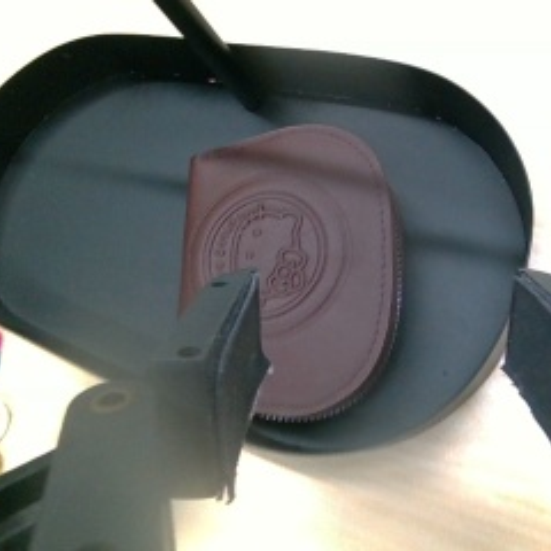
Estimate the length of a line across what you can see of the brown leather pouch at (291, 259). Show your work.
Real span: about 10.8 cm
Edge pixels: (291, 127), (291, 418)
Span in the image = 418 - 127 = 291 px
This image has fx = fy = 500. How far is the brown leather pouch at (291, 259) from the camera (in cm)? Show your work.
Depth = focal length * real span / span in the image = 500 * 10.8 / 291 = 18.6 cm
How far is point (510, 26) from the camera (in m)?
0.217
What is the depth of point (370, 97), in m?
0.220
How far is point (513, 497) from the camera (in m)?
0.161
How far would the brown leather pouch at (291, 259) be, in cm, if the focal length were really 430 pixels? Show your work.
Depth = focal length * real span / span in the image = 430 * 10.8 / 291 = 16.0 cm
